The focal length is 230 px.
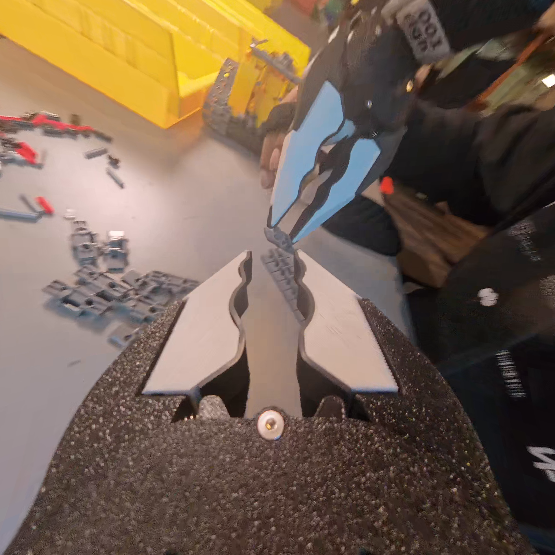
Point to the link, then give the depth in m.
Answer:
(277, 240), 0.181 m

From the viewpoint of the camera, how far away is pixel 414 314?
1.071ft

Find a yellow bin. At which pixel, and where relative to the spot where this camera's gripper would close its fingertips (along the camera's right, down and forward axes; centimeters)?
(120, 60), offset (-16.9, -22.0, 9.8)

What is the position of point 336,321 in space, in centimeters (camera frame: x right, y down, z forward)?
(2.2, 1.6, 8.5)

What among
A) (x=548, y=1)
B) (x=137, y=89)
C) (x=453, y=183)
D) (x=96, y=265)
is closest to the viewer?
(x=548, y=1)

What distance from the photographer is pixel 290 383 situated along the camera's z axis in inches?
7.67

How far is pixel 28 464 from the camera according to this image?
0.113 metres

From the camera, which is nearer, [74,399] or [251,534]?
[251,534]

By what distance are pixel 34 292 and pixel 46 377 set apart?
0.057 metres

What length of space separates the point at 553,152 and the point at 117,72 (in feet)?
1.625

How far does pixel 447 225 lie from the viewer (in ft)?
9.813

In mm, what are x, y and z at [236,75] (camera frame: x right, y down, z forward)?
(-51, -255, 294)

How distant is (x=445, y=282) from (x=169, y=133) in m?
0.413

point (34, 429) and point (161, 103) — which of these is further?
point (161, 103)

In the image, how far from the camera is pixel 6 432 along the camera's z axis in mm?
116

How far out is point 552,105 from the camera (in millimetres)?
3530

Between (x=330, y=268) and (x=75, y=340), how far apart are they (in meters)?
0.255

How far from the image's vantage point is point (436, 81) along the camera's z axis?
1.174 metres

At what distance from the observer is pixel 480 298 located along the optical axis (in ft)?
0.781
